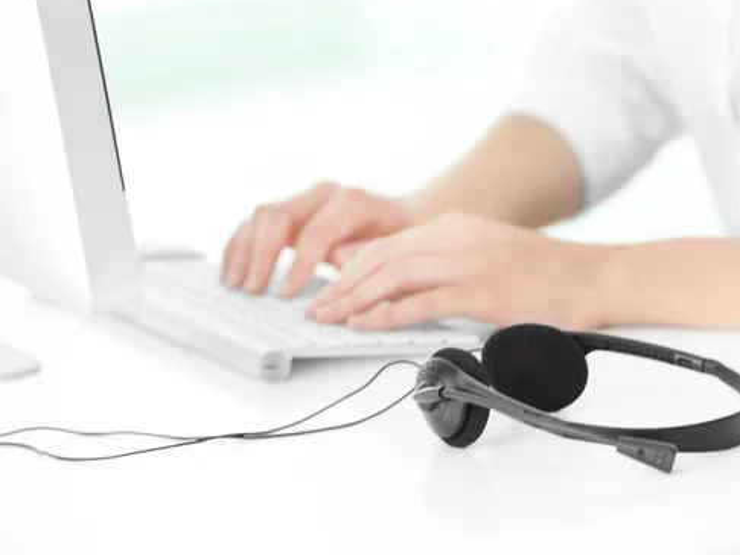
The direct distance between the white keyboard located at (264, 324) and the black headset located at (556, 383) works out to 21.6 cm.
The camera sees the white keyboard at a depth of 122.8 cm.
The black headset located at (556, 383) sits 109.6 cm from the camera.
